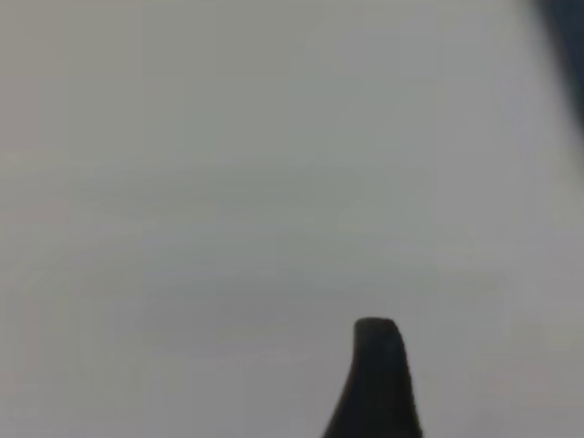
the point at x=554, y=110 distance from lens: 20.4 inches
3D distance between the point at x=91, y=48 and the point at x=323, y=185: 8.2 inches
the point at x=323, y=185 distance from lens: 18.9 inches
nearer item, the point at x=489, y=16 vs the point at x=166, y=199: The point at x=166, y=199
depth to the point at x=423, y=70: 21.0 inches
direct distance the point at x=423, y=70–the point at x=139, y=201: 9.2 inches
